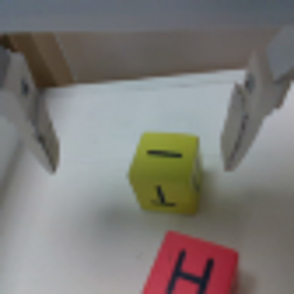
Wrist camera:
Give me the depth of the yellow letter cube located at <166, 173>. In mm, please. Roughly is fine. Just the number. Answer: 191
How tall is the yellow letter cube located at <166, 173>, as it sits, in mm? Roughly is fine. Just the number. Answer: 37
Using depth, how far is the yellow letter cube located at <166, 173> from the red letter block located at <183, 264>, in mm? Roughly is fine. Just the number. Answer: 49
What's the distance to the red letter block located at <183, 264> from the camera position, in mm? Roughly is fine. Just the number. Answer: 160
